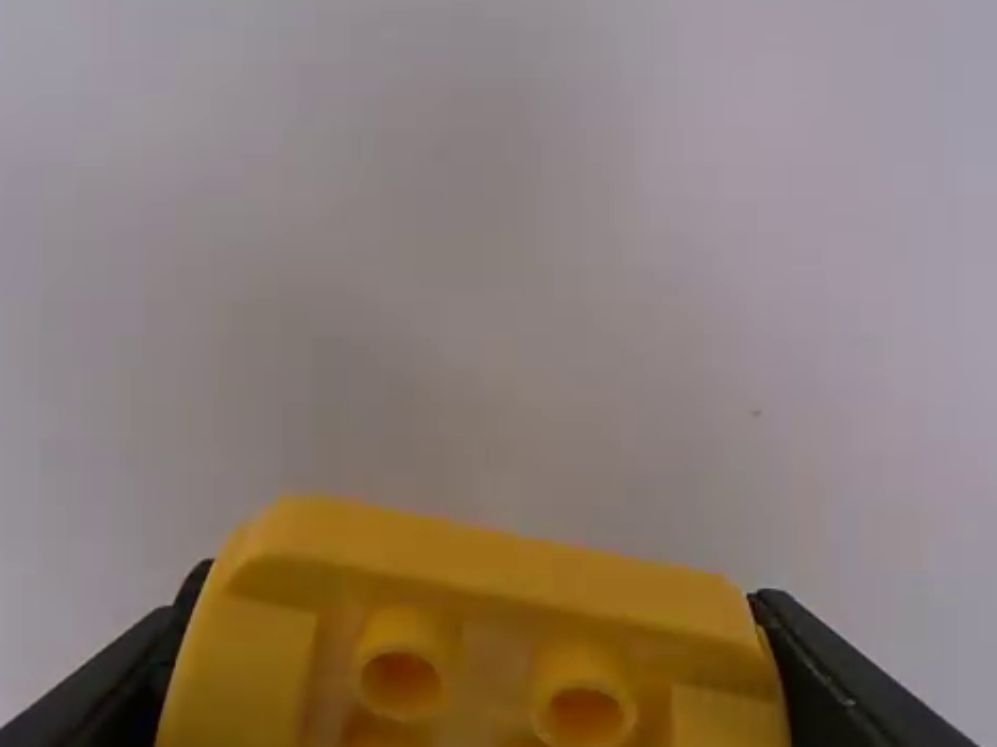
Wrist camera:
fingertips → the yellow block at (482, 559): 1.9 cm
